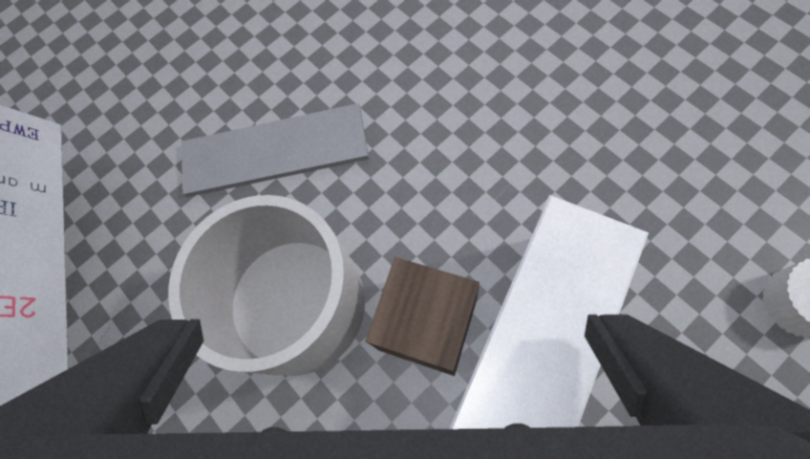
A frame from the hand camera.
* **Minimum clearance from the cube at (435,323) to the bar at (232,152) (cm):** 5
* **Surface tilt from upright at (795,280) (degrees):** 90
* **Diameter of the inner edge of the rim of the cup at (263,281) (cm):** 5
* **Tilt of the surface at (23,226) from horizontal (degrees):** 65
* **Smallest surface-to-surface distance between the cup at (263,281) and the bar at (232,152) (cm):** 3
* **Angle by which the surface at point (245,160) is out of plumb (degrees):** 90
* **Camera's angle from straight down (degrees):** 20
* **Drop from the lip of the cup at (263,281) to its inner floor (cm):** 3
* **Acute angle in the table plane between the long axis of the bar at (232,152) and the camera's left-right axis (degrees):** 10
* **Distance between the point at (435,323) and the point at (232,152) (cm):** 11
